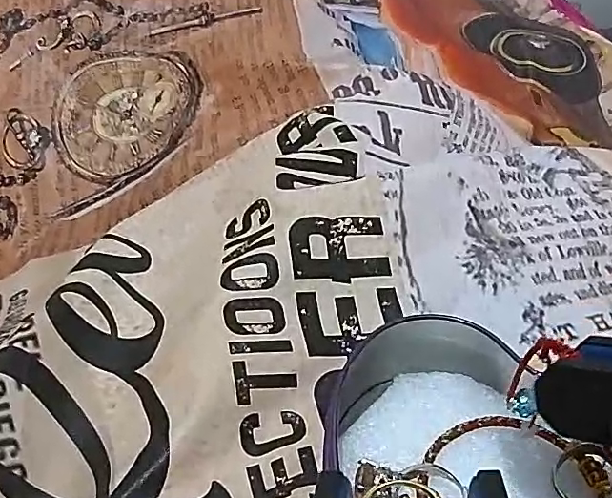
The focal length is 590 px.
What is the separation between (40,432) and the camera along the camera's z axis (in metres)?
0.20

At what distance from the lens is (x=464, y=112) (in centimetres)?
39.0

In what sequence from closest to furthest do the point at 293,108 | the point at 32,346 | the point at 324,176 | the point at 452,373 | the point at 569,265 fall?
1. the point at 452,373
2. the point at 32,346
3. the point at 569,265
4. the point at 324,176
5. the point at 293,108

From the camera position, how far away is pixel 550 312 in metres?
0.23

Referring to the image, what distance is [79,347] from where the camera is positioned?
0.23 meters

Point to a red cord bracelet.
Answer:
(538, 352)

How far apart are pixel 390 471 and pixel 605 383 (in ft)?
0.21

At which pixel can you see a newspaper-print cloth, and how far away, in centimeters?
(184, 263), 25.8 centimeters

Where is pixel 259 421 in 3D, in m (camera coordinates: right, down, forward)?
(-0.017, 0.058, 0.194)

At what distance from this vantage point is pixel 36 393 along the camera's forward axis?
0.674ft

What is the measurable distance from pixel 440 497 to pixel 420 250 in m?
0.12

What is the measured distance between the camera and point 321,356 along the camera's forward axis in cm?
21.3

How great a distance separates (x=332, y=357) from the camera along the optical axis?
0.21 m

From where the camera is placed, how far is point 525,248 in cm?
24.7

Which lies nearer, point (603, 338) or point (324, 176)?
point (603, 338)

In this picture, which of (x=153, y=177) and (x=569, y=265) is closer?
(x=569, y=265)

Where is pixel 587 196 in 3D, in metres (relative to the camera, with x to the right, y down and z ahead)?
(0.142, -0.031, 0.277)

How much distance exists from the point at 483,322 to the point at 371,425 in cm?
8.1

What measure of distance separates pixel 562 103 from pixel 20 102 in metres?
0.51
